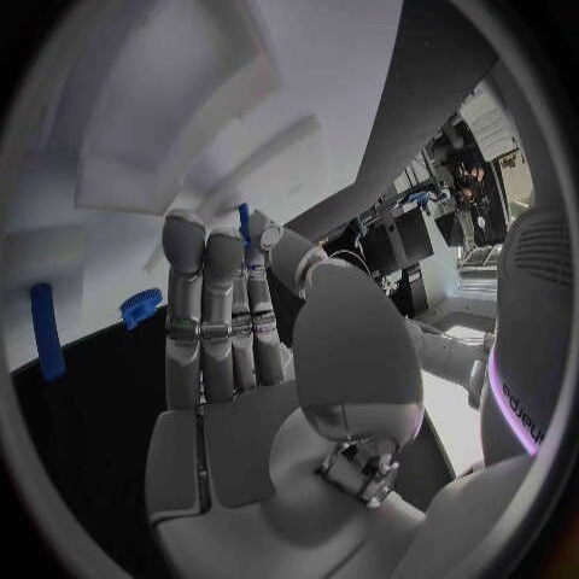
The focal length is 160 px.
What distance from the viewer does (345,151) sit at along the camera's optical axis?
118 mm

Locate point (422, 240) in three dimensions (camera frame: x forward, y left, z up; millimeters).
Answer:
(871, -955, 270)

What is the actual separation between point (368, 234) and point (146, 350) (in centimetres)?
143.3

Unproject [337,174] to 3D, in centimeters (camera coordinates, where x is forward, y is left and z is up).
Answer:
(15.7, -5.7, 10.1)

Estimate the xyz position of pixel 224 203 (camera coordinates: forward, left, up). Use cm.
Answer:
(10.9, 4.4, 5.1)

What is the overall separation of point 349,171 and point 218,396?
0.694ft

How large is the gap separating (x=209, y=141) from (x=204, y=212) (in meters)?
0.054

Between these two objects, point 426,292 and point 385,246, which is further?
point 426,292

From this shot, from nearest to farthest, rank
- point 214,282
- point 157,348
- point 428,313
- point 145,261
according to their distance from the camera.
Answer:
point 214,282
point 145,261
point 157,348
point 428,313

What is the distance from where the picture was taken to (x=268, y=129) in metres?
0.068

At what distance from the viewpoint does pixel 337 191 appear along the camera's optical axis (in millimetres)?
210

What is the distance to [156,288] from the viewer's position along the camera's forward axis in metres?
0.176

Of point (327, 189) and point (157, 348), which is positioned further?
point (157, 348)

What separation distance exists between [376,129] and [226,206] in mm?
144

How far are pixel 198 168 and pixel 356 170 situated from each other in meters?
0.178

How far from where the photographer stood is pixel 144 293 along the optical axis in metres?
0.158

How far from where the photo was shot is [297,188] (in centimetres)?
14.7

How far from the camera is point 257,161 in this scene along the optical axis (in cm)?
8.6

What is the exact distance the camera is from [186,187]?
0.242 ft

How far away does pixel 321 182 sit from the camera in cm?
15.8

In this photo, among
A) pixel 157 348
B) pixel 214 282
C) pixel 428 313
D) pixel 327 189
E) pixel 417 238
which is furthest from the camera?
pixel 428 313

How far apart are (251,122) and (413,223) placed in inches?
49.99

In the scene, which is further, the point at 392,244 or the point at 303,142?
the point at 392,244
